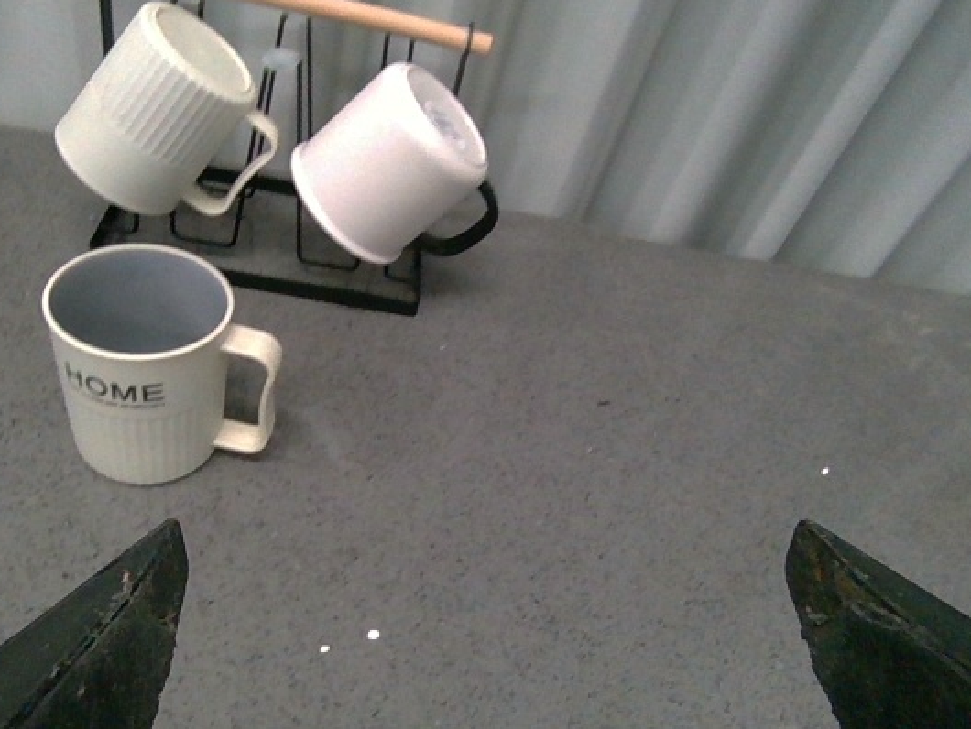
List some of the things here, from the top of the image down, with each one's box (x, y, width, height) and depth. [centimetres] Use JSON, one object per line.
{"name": "white mug", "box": [55, 2, 223, 214], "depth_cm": 39.4}
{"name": "white mug", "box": [291, 62, 207, 202], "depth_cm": 40.4}
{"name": "white mug", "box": [42, 244, 240, 240], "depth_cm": 39.6}

